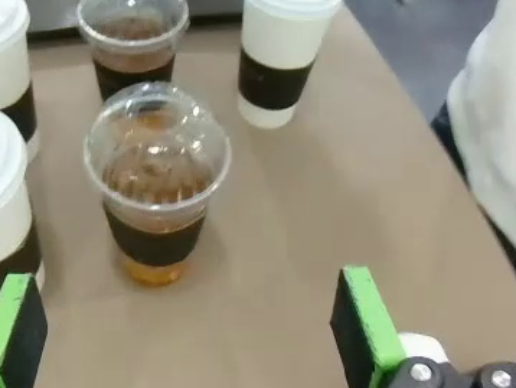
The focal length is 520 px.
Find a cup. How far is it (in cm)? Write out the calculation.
Pixel: (157, 150)
Edges: (84, 152), (206, 205)
Span in pixels = sqrt((206 - 84)**2 + (205 - 152)**2) = 133 px
Actual span ~ 7.9 cm
Distance = focal length * actual span / span in pixels = 520 * 7.9 / 133 = 30.9 cm
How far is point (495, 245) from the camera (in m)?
0.452
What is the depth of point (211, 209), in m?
0.467
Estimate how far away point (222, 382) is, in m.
0.363
